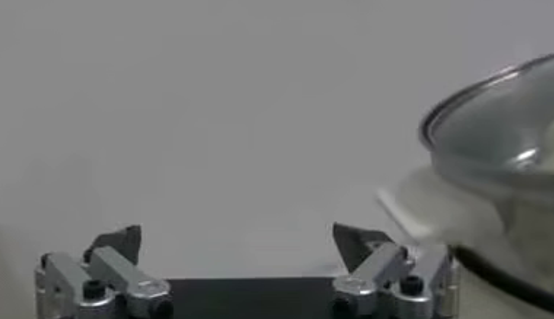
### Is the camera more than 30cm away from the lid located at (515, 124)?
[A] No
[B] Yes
[B] Yes

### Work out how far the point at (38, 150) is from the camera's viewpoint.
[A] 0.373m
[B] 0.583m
[B] 0.583m

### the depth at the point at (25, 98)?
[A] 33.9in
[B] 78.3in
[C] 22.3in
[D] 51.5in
[C] 22.3in

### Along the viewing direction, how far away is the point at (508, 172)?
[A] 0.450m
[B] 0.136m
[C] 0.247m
[C] 0.247m

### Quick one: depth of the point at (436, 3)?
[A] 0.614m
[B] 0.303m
[A] 0.614m

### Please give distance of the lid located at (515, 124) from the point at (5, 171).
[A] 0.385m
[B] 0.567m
[B] 0.567m

